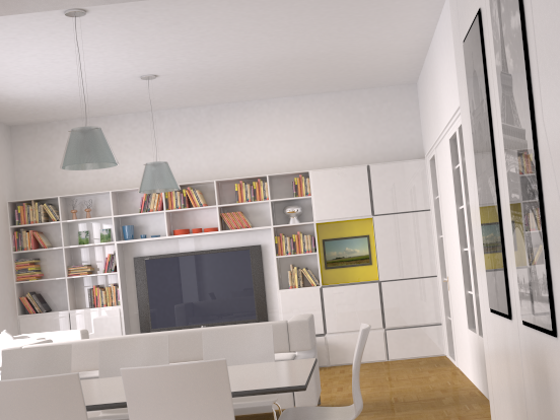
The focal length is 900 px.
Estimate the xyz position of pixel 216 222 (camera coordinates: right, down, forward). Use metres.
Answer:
(-0.82, 0.17, 11.71)

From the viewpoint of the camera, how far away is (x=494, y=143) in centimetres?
507

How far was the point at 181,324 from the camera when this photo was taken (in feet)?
38.0

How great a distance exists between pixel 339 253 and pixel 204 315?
1909mm

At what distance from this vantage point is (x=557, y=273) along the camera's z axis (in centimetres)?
376

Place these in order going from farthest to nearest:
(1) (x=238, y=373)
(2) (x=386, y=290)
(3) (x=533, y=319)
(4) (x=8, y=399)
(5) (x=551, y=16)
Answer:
(2) (x=386, y=290) → (1) (x=238, y=373) → (3) (x=533, y=319) → (4) (x=8, y=399) → (5) (x=551, y=16)

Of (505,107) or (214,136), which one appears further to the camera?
(214,136)

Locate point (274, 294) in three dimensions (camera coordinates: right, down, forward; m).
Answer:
(-0.07, 1.10, 11.60)

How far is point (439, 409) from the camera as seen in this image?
24.1ft

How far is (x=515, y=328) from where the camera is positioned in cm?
492

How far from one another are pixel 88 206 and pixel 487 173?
753 centimetres

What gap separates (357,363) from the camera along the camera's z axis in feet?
15.5

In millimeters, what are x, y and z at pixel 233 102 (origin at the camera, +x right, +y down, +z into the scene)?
(-597, -1393, 11865)

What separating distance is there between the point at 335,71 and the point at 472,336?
3.74m

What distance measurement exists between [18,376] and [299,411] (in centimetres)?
213

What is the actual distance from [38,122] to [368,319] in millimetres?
5018

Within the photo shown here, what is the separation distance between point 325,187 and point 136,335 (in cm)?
435

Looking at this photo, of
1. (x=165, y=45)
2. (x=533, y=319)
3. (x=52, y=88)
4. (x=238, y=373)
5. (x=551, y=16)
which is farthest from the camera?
(x=52, y=88)

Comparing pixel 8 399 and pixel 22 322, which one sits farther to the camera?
pixel 22 322

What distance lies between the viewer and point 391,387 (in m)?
8.90

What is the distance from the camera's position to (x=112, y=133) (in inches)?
472

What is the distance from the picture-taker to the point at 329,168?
37.2 feet

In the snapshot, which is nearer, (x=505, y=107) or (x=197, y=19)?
(x=505, y=107)
